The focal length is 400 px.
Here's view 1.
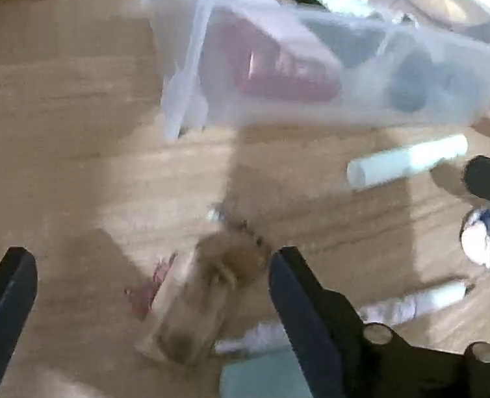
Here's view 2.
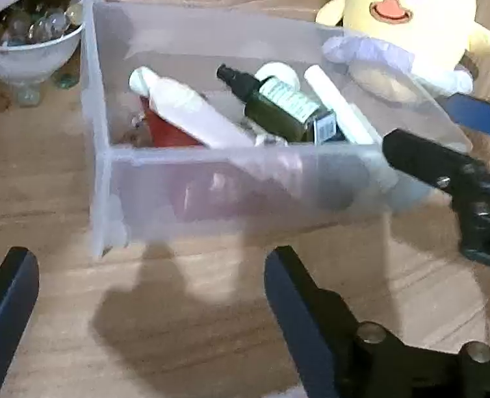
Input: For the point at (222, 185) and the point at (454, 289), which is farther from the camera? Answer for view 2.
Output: the point at (454, 289)
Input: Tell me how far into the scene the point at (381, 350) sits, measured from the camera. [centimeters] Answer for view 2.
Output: approx. 7.6 cm
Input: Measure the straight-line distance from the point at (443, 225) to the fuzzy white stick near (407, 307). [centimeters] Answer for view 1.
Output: approx. 6.6 cm
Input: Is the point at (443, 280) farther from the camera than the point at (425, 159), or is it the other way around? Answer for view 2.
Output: the point at (443, 280)
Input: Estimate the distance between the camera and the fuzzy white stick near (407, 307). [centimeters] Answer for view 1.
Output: approx. 17.2 cm
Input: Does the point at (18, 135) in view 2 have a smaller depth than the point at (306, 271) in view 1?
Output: nope
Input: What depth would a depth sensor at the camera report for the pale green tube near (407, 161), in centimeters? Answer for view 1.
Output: approx. 21.5 cm
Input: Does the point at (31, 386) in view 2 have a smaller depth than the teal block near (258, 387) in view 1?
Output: nope
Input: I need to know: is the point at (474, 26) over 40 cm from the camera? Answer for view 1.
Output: nope
